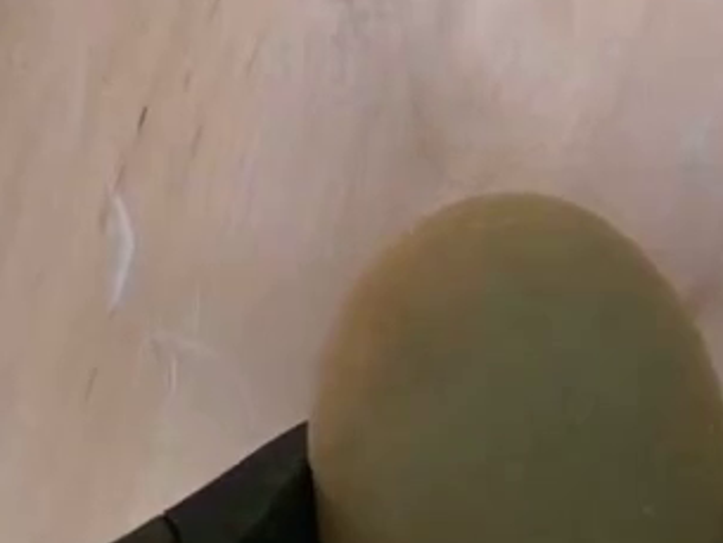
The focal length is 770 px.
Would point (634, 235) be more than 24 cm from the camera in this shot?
No.
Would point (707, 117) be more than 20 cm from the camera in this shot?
No.
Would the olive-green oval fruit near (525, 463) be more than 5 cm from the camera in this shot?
Yes.
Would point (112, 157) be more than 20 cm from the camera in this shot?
No.
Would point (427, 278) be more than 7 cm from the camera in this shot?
Yes.
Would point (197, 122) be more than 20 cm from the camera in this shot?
No.
